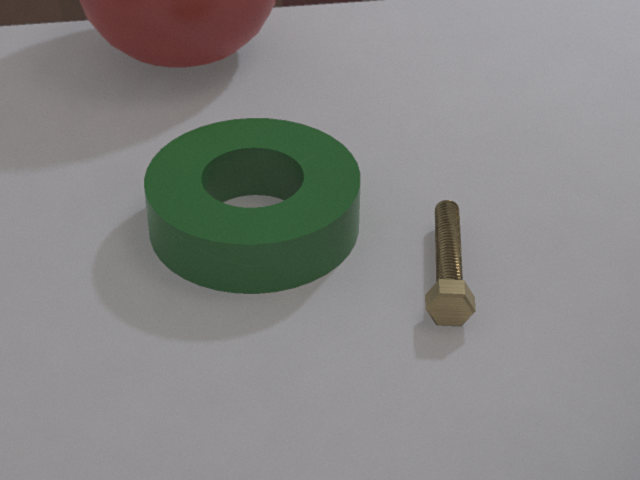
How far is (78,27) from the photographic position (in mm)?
473

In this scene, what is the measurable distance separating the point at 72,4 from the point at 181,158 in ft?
4.481

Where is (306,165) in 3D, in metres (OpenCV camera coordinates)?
(-0.004, -0.023, 0.364)

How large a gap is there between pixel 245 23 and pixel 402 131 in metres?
0.070

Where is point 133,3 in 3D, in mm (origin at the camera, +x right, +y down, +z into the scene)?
(-65, -83, 405)

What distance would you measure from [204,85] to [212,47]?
2.1cm

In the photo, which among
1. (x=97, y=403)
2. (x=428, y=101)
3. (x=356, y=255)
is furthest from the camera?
(x=428, y=101)

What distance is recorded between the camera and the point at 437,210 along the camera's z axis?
0.364 m

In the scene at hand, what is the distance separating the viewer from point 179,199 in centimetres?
35.0

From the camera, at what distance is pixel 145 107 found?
0.425 metres

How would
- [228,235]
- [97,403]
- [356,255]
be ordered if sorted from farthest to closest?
[356,255] > [228,235] > [97,403]

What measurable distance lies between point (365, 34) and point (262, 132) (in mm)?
110

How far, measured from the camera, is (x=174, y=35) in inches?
16.22

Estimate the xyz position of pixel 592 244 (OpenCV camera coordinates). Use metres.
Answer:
(0.086, 0.001, 0.364)

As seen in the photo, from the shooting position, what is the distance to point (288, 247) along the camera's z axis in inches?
13.24

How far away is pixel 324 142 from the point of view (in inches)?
14.73

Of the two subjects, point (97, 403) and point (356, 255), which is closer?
point (97, 403)

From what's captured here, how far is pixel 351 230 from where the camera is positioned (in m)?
0.355

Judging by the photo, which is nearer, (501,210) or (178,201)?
(178,201)

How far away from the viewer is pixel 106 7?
411 millimetres

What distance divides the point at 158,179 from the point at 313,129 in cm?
5.6

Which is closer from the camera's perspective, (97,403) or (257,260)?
(97,403)

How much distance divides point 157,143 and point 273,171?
0.054 m
